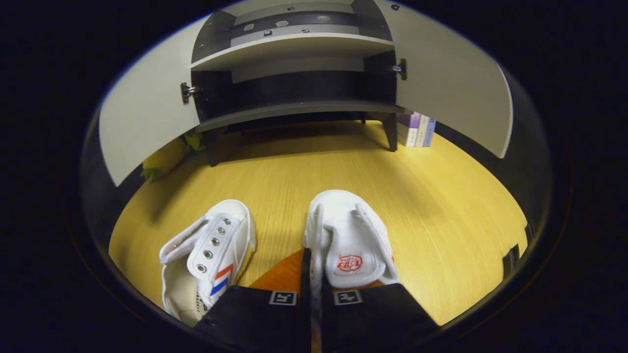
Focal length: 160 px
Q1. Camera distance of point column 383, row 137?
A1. Around 44.2 cm.

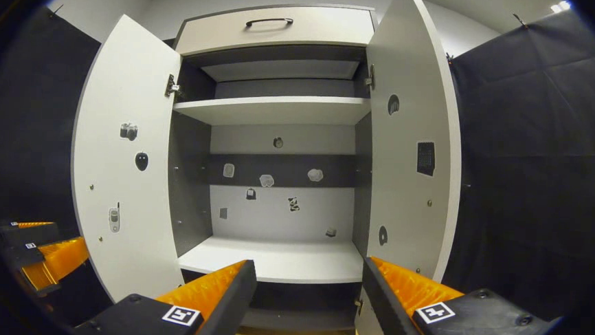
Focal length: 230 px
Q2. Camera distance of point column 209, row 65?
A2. Around 54.5 cm.

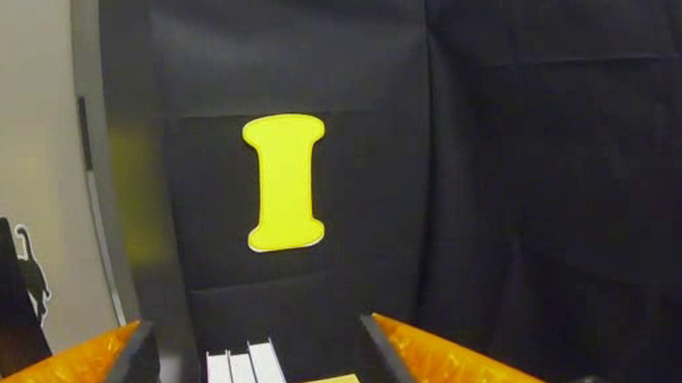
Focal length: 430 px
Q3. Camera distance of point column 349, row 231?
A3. Around 96.4 cm.

